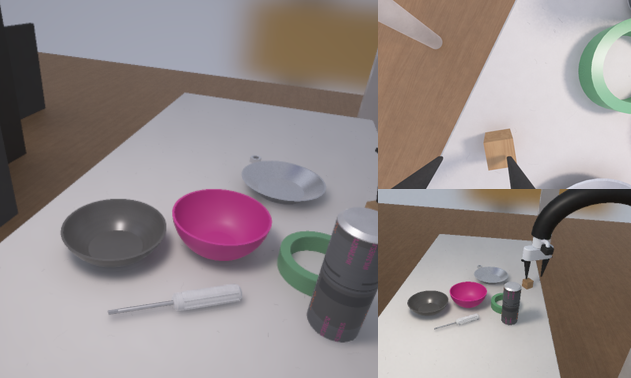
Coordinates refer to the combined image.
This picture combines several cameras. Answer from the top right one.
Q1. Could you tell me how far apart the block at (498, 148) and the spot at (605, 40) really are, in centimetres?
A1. 15.5 cm

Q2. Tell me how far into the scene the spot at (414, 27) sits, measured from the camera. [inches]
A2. 24.1 in

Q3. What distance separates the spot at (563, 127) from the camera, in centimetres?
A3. 18.9 cm

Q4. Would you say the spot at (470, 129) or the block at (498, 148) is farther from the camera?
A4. the spot at (470, 129)

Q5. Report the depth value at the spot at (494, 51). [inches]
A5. 6.8 in

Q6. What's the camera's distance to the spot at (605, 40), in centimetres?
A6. 15.7 cm

